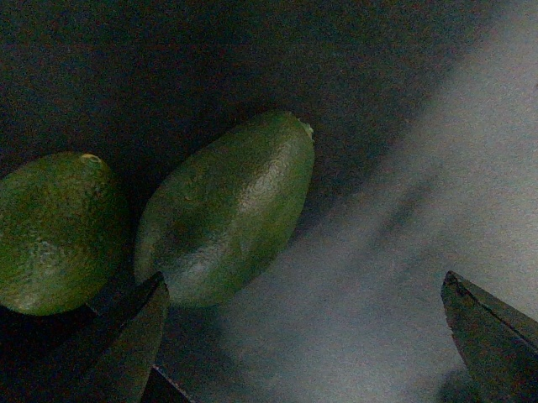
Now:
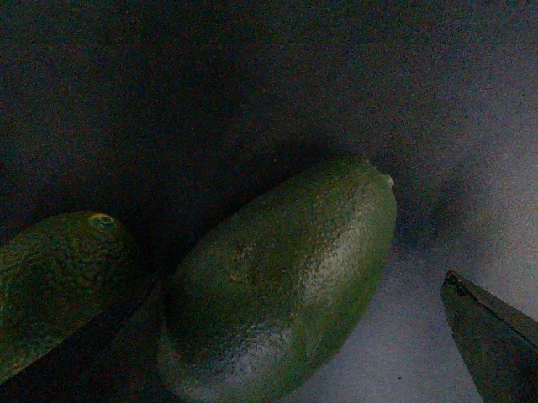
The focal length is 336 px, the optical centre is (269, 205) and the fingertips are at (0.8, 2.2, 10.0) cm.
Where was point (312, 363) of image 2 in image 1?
[246, 260]
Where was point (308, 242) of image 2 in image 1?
[241, 168]
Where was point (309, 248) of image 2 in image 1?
[241, 173]
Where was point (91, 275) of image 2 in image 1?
[82, 198]
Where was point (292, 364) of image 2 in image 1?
[230, 259]
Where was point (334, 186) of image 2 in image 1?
[261, 130]
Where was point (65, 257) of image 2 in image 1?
[60, 183]
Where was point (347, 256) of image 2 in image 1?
[268, 179]
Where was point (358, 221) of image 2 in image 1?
[278, 154]
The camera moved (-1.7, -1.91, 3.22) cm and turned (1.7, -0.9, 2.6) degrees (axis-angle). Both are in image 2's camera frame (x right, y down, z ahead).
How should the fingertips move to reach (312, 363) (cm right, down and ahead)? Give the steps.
Match in image 1: (246, 260)
Lens distortion: small
Without the rotation = (246, 260) rotated by (-1.7, 0.9, -2.6) degrees = (254, 271)
Disparity in y = 271 - 363 = -92 px
Pixels from centre = 271 - 205 = 66 px
Depth = (focal length · move down - pixels from centre · move ahead) / disparity = (336 · (-1.91) - 66 · 3.22) / (-92) = (-641.76 - 212.52) / (-92) = -854.28 / (-92) = 9.3 cm
Right of the camera = (x - centre x) · depth / focal length = (312 - 269) · 9.3 / 336 = 1.2 cm
Down from the camera = (y - centre y) · depth / focal length = (363 - 205) · 9.3 / 336 = 4.4 cm
From the fingertips = (right, down, depth) - fingertips = (1.2, 4.4, 9.3) - (0.8, 2.2, 10.0) = (0.4, 2.2, -0.7) cm
Between the fingers? maybe
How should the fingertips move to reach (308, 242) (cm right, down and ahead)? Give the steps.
Match in image 1: (241, 168)
Lens distortion: small
Without the rotation = (241, 168) rotated by (-1.7, 0.9, -2.6) degrees = (245, 179)
Disparity in x = 245 - 308 = -63 px
Pixels from centre = 245 - 269 = -24 px
Depth = (focal length · move right - pixels from centre · move ahead) / disparity = (336 · (-1.7) - (-24) · 3.22) / (-63) = (-571.2 - (-77.28)) / (-63) = -493.92 / (-63) = 7.8 cm
Right of the camera = (x - centre x) · depth / focal length = (308 - 269) · 7.8 / 336 = 0.9 cm
Down from the camera = (y - centre y) · depth / focal length = (242 - 205) · 7.8 / 336 = 0.9 cm
From the fingertips = (right, down, depth) - fingertips = (0.9, 0.9, 7.8) - (0.8, 2.2, 10.0) = (0.1, -1.3, -2.2) cm
Between the fingers? no
